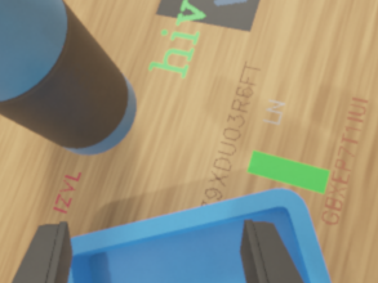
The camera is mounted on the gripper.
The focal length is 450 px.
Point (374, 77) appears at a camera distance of 8.3 in.
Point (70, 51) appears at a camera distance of 5.9 in.
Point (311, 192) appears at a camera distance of 8.0 in.
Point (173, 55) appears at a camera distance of 9.1 in.
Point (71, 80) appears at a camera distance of 6.2 in.
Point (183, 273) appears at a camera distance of 7.9 in.
